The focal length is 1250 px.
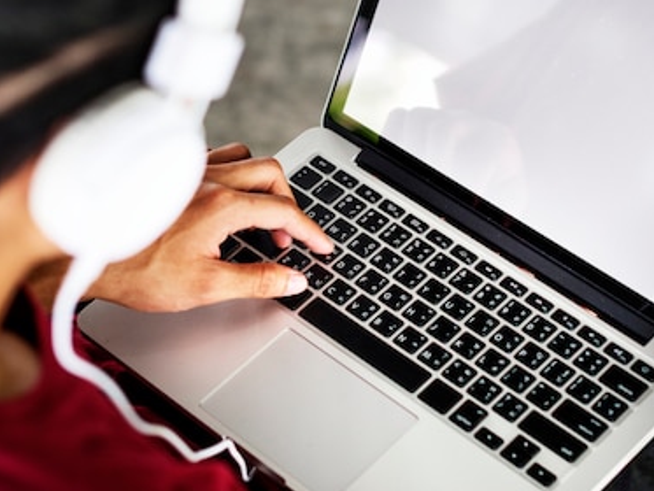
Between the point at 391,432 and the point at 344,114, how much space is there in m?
0.33

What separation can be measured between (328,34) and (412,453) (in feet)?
3.76

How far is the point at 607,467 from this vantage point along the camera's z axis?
3.29 ft

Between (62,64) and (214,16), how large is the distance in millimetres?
98

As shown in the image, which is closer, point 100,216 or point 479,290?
point 100,216

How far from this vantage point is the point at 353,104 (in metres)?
1.19

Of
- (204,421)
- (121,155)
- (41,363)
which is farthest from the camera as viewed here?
(204,421)

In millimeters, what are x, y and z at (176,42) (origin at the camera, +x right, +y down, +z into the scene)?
(-81, -108, 668)

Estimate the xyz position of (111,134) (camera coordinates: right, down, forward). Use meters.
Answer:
(-0.12, -0.06, 0.67)

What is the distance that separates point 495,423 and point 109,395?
13.0 inches

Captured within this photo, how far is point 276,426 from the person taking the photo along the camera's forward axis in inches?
40.4

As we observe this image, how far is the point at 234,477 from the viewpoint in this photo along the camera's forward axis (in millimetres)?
952

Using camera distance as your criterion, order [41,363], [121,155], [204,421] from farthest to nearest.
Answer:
1. [204,421]
2. [41,363]
3. [121,155]

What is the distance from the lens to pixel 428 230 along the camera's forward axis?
115 cm

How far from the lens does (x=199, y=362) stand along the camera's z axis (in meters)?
1.06

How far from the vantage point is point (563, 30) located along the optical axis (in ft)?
3.46

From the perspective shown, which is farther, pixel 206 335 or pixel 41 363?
pixel 206 335

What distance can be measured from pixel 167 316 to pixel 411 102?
0.98ft

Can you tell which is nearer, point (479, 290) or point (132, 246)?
point (132, 246)

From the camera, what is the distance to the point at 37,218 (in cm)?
69

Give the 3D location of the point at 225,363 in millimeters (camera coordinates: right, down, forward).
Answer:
(-86, 99, 1060)

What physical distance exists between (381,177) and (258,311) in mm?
187

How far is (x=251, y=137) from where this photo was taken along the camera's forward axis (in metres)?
1.92
